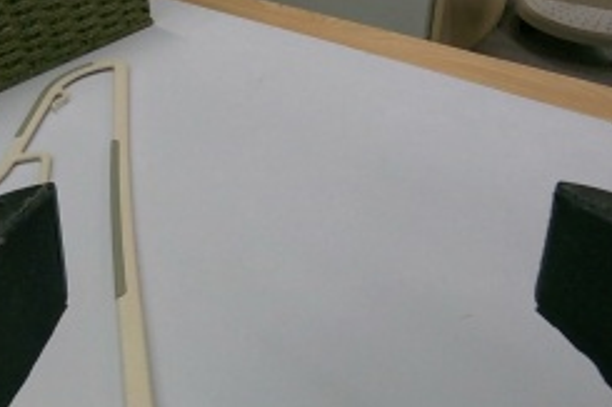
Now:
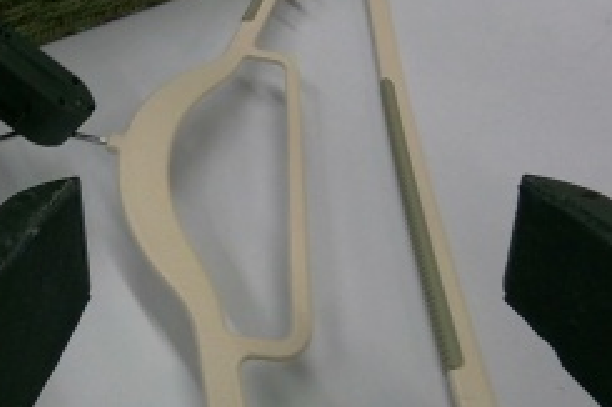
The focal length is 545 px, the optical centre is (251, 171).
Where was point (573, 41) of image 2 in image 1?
[235, 97]
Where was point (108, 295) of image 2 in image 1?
out of view
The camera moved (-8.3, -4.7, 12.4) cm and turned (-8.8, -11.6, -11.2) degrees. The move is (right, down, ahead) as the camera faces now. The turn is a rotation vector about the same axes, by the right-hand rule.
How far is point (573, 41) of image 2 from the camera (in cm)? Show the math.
Same point in image 1: (235, 97)
Lens distortion: small
Corrected for the turn = (235, 97) rotated by (8.8, 11.6, 11.2) degrees = (371, 17)
Shift in x = 371 - 573 = -202 px
Pixels from centre = 371 - 251 = 120 px
Depth = (focal length × move right - pixels from centre × move ahead) / shift = (545 × (-8.3) - 120 × 12.4) / (-202) = (-4523.5 - 1488) / (-202) = -6011.5 / (-202) = 29.8 cm
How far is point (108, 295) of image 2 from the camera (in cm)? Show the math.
Same point in image 1: out of view, so can't triangulate
Depth ≈ 19.5 cm
